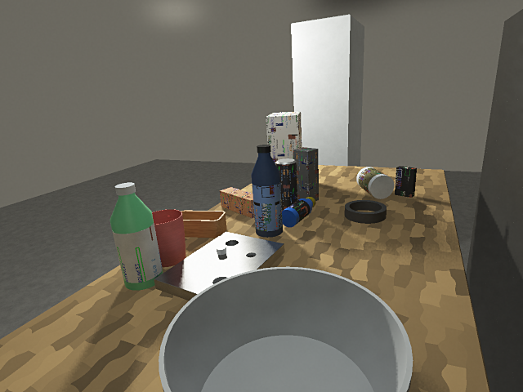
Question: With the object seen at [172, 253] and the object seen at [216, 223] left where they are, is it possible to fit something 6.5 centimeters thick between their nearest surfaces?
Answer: no

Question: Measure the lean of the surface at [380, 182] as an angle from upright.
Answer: about 0°

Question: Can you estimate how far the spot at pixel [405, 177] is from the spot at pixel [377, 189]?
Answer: about 8.3 centimeters

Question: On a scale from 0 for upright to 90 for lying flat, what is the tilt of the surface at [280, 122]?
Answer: about 0°

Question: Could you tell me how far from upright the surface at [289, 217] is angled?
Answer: about 1°

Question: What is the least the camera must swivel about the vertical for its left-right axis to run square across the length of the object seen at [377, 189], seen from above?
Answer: about 4°

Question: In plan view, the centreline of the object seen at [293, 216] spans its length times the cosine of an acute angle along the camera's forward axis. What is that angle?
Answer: about 34°

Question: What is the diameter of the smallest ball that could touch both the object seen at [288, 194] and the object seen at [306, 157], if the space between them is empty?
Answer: about 3.3 centimeters

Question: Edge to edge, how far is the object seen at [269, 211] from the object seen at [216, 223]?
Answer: about 7.4 centimeters

